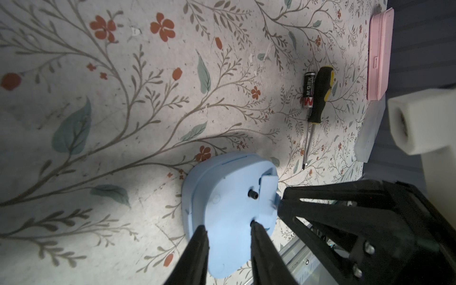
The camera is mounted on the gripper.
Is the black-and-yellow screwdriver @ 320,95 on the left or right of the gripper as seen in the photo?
right
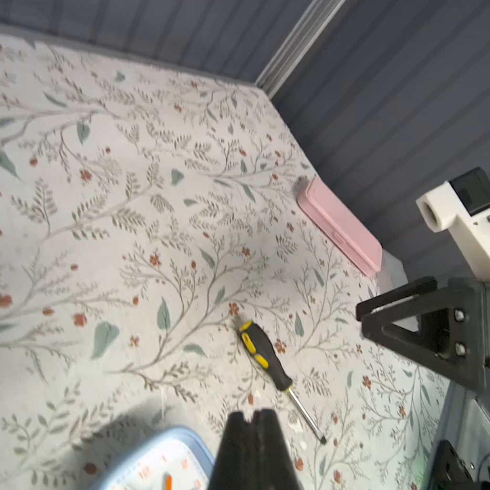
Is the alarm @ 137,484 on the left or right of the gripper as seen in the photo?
left
